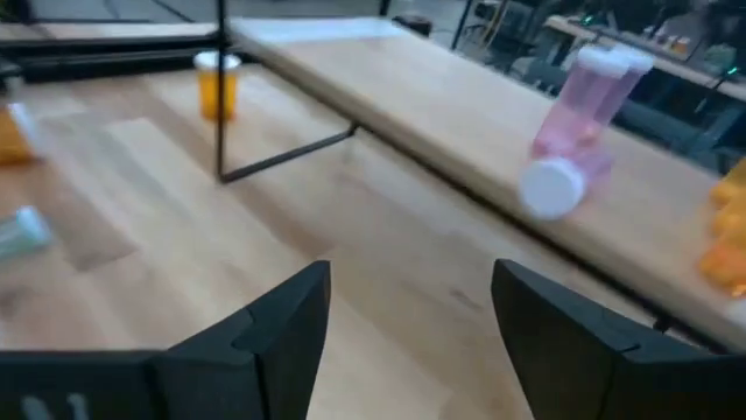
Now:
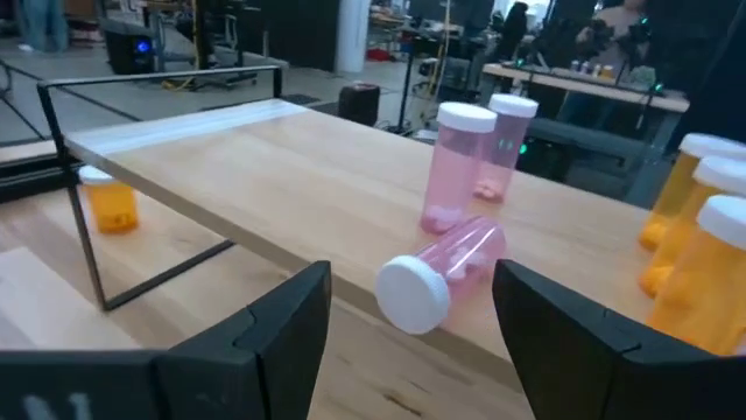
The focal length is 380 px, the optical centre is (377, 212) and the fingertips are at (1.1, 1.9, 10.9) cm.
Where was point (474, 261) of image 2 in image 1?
[589, 180]
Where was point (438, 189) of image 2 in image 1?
[560, 119]
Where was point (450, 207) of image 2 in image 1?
[564, 136]
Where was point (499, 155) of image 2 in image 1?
[608, 104]
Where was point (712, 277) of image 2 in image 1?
out of view
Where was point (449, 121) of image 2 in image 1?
[587, 62]
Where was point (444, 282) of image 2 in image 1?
[582, 183]
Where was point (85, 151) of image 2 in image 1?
[246, 38]
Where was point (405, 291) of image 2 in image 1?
[549, 185]
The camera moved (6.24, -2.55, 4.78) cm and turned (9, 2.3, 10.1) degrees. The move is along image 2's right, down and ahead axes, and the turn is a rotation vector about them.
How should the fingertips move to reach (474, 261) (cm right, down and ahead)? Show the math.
In image 1: (589, 180)
Lens distortion: small
Without the rotation = (589, 180) rotated by (-9, -2.3, -10.1) degrees = (564, 205)
Disparity in x = 564 - 474 = 90 px
Pixels from centre = 564 - 377 = 187 px
Depth = (focal length × move right - pixels from centre × move ahead) / disparity = (380 × 6.24 - 187 × 4.78) / 90 = (2371.2 - 893.86) / 90 = 1477.34 / 90 = 16.4 cm
Right of the camera = (x - centre x) × depth / focal length = (474 - 377) × 16.4 / 380 = 4.2 cm
Down from the camera = (y - centre y) × depth / focal length = (261 - 212) × 16.4 / 380 = 2.1 cm
From the fingertips = (right, down, depth) - fingertips = (4.2, 2.1, 16.4) - (1.1, 1.9, 10.9) = (3.1, 0.2, 5.5) cm
Between the fingers? no
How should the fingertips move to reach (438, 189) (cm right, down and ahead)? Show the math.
In image 1: (560, 119)
Lens distortion: small
Without the rotation = (560, 119) rotated by (-9, -2.3, -10.1) degrees = (523, 154)
Disparity in x = 523 - 438 = 85 px
Pixels from centre = 523 - 377 = 146 px
Depth = (focal length × move right - pixels from centre × move ahead) / disparity = (380 × 6.24 - 146 × 4.78) / 85 = (2371.2 - 697.88) / 85 = 1673.32 / 85 = 19.7 cm
Right of the camera = (x - centre x) × depth / focal length = (438 - 377) × 19.7 / 380 = 3.2 cm
Down from the camera = (y - centre y) × depth / focal length = (189 - 212) × 19.7 / 380 = -1.2 cm
From the fingertips = (right, down, depth) - fingertips = (3.2, -1.2, 19.7) - (1.1, 1.9, 10.9) = (2.1, -3.1, 8.8) cm
Between the fingers? no
